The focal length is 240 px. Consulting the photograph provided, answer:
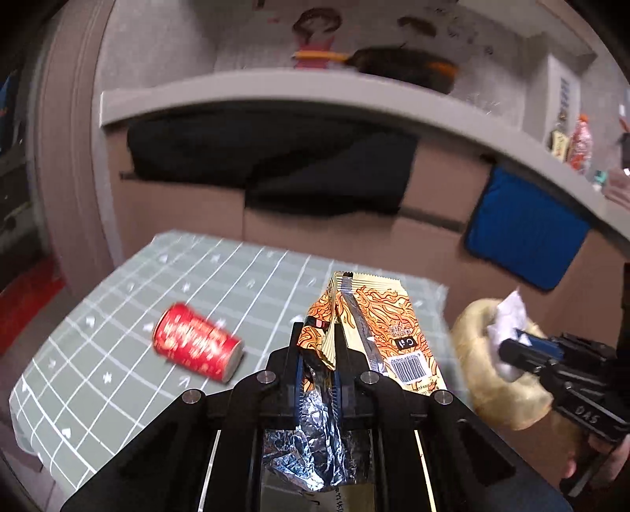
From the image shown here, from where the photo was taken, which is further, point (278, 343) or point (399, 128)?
point (399, 128)

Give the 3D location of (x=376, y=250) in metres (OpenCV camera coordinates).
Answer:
(0.118, -0.031, 0.463)

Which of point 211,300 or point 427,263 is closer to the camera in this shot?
point 211,300

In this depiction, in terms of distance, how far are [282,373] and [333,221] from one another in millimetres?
391

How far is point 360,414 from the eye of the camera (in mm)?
66

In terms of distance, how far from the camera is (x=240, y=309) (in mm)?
330

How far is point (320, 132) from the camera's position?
0.360 metres

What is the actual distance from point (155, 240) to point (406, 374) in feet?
1.778

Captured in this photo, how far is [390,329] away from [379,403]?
0.225ft

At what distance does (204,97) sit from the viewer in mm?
342

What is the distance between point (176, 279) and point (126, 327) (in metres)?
0.129

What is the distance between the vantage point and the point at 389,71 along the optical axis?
1.430 ft

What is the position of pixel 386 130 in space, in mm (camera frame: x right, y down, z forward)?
(117, -225, 345)

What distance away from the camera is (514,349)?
0.413 ft

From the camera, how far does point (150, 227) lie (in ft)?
1.814

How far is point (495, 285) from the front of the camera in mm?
440

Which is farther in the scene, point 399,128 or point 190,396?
point 399,128

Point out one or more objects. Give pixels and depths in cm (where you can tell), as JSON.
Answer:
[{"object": "green grid-patterned cloth", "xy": [118, 378]}, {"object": "yellow noodle wrapper", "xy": [378, 327]}, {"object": "red can", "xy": [197, 349], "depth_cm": 20.4}, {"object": "bin", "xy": [473, 355], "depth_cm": 28.2}]
